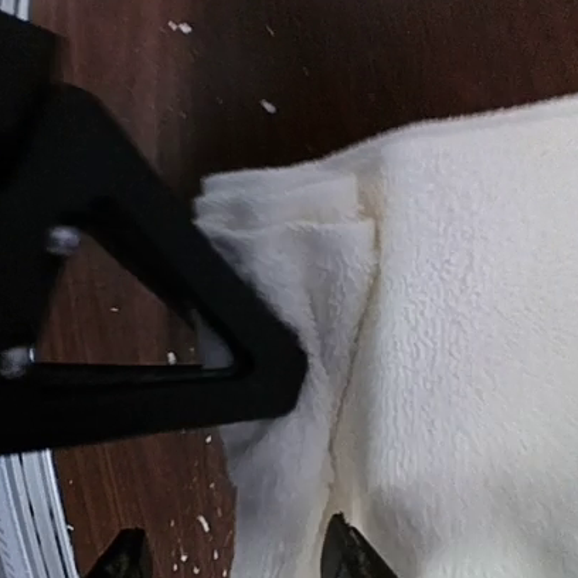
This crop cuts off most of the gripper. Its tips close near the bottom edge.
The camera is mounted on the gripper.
Can you confirm the jaws are lined up with the white towel located at (469, 272) to within 3cm?
Answer: no
